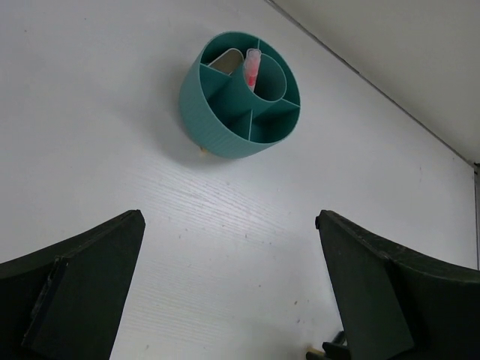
distance from fingertips to the salmon-pink pen? 22.4 cm
